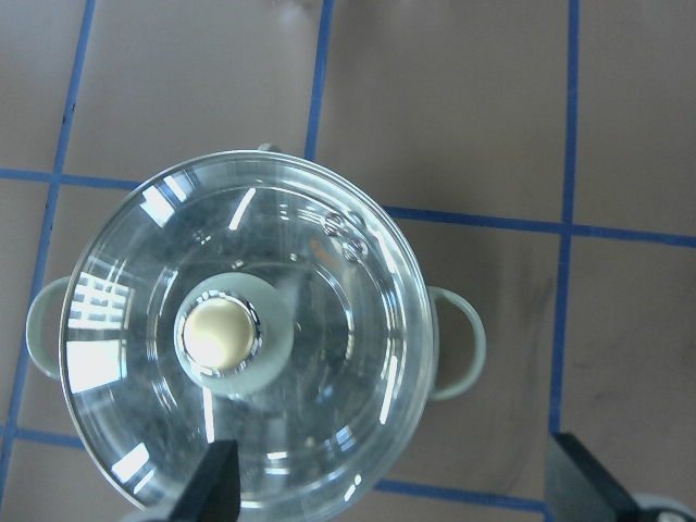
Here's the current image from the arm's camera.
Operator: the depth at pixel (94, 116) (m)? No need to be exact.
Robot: Pixel (94, 116) sits about 0.50m away.
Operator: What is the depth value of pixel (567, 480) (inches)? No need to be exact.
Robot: It's roughly 5in from the lens.
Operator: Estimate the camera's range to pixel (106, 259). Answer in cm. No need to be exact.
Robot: Roughly 35cm.
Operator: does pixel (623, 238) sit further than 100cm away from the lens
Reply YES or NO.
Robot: NO
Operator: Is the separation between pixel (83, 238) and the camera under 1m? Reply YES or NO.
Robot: YES
